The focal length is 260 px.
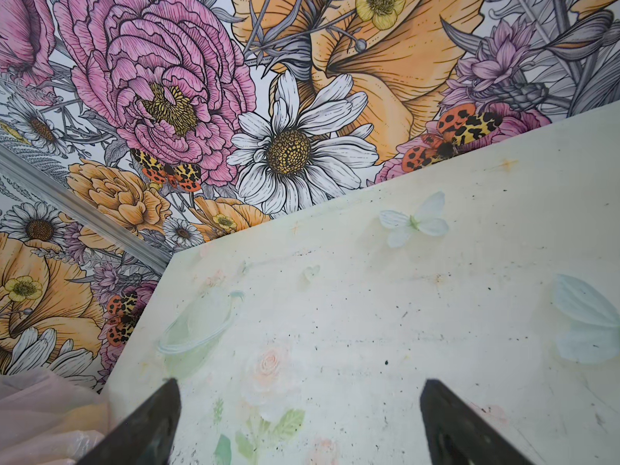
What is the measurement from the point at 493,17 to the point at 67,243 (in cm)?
99.4

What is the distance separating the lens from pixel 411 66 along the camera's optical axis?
1.261 ft

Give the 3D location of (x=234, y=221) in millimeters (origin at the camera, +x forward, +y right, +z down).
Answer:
(694, -204, -24)

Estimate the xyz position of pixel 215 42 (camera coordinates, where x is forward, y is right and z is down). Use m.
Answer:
(0.395, -0.142, -0.263)

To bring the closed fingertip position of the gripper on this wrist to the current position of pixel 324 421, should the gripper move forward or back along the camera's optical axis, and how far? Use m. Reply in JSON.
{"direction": "forward", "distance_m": 0.221}

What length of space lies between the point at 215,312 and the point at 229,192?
0.26 m

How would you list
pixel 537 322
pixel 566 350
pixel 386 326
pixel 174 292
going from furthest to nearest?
1. pixel 174 292
2. pixel 386 326
3. pixel 537 322
4. pixel 566 350

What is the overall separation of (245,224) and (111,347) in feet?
1.69

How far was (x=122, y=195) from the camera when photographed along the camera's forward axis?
0.68 metres

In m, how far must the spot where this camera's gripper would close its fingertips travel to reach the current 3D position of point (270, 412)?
0.33

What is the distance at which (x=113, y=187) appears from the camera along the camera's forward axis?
66.6 cm

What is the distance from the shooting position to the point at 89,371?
2.173 ft

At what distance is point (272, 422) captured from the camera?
345 millimetres

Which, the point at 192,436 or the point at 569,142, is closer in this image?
the point at 569,142

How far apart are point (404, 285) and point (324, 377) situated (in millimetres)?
161

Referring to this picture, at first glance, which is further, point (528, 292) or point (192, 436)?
point (192, 436)

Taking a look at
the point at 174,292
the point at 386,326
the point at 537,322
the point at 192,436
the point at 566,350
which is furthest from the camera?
the point at 174,292

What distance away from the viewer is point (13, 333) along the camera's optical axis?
1.850 ft

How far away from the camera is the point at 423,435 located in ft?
0.85

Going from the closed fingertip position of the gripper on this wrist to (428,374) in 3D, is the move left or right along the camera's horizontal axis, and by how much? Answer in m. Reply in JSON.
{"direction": "right", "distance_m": 0.135}

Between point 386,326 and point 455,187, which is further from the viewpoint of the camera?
point 455,187

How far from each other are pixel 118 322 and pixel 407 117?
898mm

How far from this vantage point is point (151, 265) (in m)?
0.87

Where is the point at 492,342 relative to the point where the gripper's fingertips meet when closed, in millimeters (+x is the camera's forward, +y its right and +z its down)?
(184, 196, 53)

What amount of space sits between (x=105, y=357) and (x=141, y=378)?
0.24 m

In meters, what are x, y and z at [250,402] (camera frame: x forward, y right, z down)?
(0.381, -0.091, 0.242)

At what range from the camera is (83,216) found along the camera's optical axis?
731 millimetres
